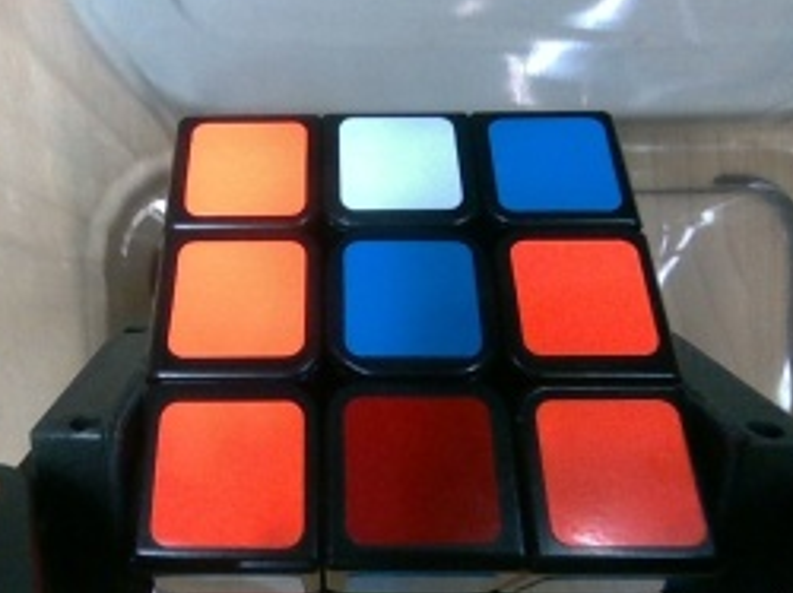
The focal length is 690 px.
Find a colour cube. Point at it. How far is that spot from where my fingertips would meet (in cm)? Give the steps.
Where the fingertips would meet: at (373, 369), depth ≈ 11.2 cm
Colour cube: at (420, 461), depth ≈ 7.1 cm
Forward = object depth - fingertip depth = 7.1 - 11.2 = -4.1 cm
Right of the fingertips ≈ 0.2 cm
Down from the fingertips ≈ 0.7 cm
Straight-line distance = √(forward² + right² + down²) = √((-4.1)² + 0.2² + 0.7²) = 4.2 cm
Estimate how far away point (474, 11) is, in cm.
17.5
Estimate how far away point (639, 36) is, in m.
0.179
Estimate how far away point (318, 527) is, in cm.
6.9
